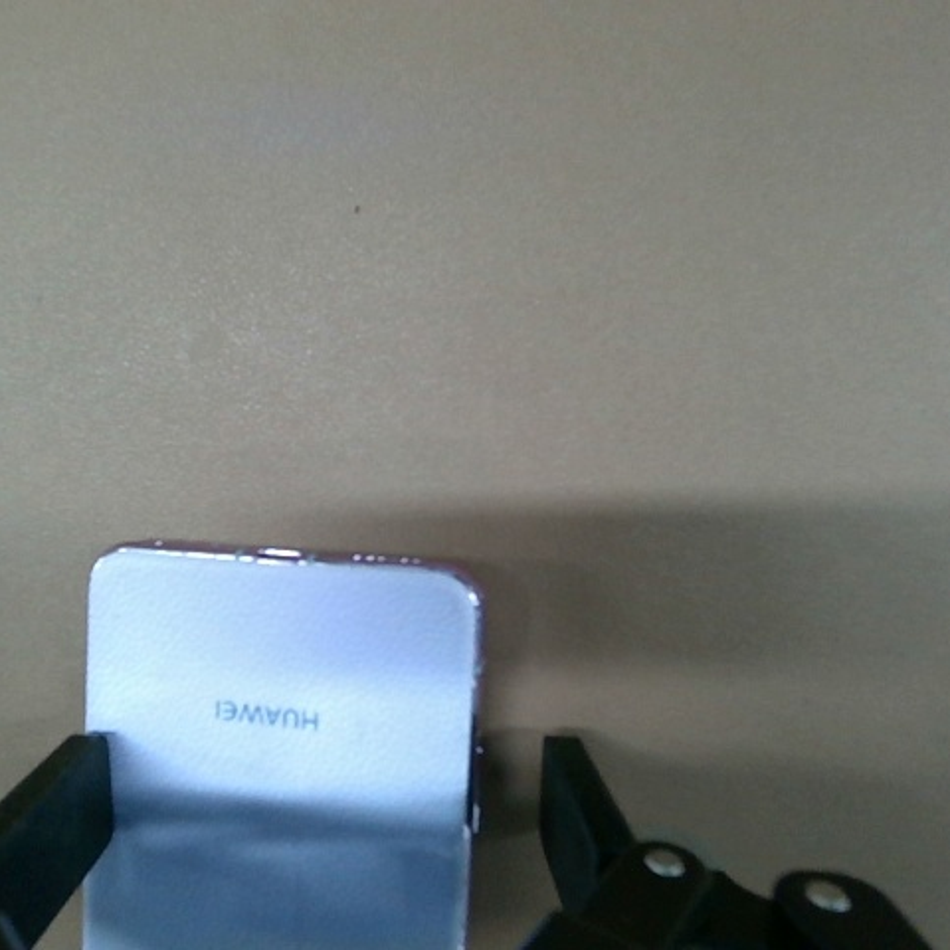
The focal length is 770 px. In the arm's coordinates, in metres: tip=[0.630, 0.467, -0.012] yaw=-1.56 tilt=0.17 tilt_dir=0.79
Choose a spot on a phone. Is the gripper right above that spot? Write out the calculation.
Phone: at (282, 713)
Where the gripper would land: (332, 756)
Error right in the picture ≈ -0.006 m
Error up in the picture ≈ 0.016 m
Picture right, in the arm's axes = (cos(yaw), sin(yaw)) = (cos(-1.56), sin(-1.56)) = (0.011, -1.000)
Picture up, in the arm's axes = (-sin(yaw), cos(yaw)) = (1.000, 0.011)
Move = error right · picture right + error up · picture up = -0.006 · (0.011, -1.000) + 0.016 · (1.000, 0.011) = (0.016, 0.006) m
Goal = tip + move = (0.630, 0.467) + (0.016, 0.006) = (0.646, 0.473) m
Distance to move = √(0.016² + 0.006²) = 0.017 m
Lined up (within 0.02 m)? 0.017 < 0.02, so yes
